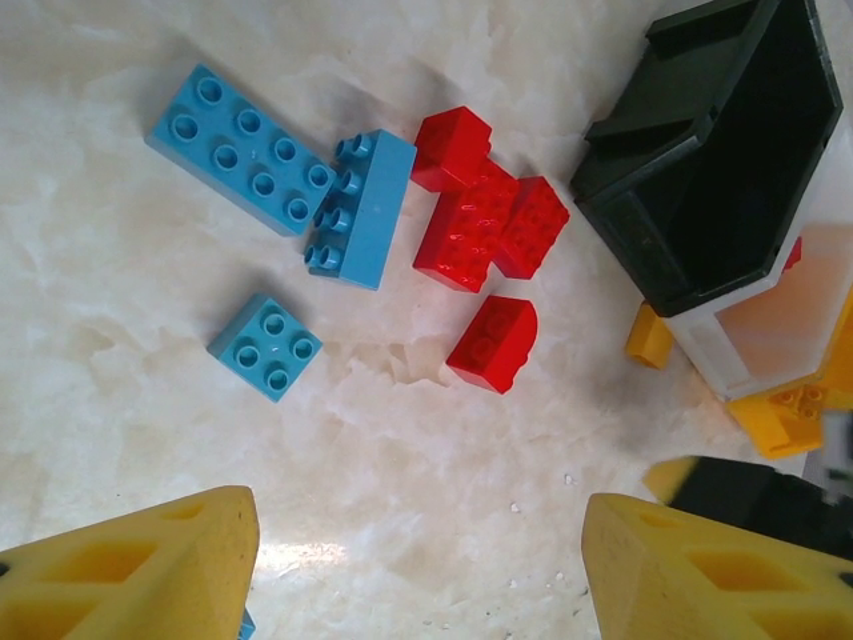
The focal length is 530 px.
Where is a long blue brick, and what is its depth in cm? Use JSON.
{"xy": [240, 147], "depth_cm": 19.4}
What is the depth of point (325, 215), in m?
0.223
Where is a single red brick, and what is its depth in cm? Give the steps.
Position in the image: (493, 344)
Edge pixels: (470, 323), (527, 360)
Apparent size = √((527 − 470)² + (360 − 323)²) = 68 px
Actual size ≈ 3.7 cm
Distance = focal length × actual size ÷ apparent size = 530 × 3.7 ÷ 68 = 28.8 cm
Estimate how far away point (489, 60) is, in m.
0.277
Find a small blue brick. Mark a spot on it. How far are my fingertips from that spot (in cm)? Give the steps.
Where the fingertips would meet: at (422, 515), depth ≈ 9.4 cm
Small blue brick: at (265, 347), depth ≈ 21.0 cm
Ahead = object depth − fingertip depth = 21.0 − 9.4 = 11.6 cm
Right of the fingertips ≈ -6.2 cm
Down from the fingertips ≈ -2.5 cm
Distance = √(ahead² + right² + down²) = √(11.6² + (-6.2)² + (-2.5)²) = 13.4 cm
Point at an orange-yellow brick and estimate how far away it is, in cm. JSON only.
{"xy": [649, 336], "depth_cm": 36.5}
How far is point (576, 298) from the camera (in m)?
0.342
